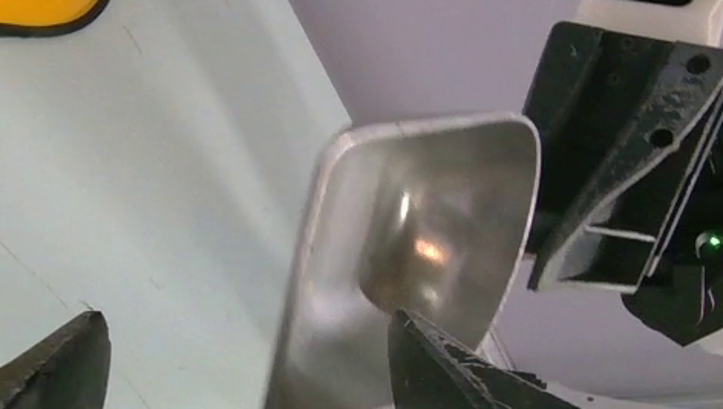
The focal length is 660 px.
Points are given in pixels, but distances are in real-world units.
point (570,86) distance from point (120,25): 35.2cm
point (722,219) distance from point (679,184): 8.9cm
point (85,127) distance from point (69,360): 37.3cm
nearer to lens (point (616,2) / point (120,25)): point (616,2)
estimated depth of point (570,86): 29.0cm
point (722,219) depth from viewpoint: 35.5cm
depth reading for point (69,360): 10.6cm
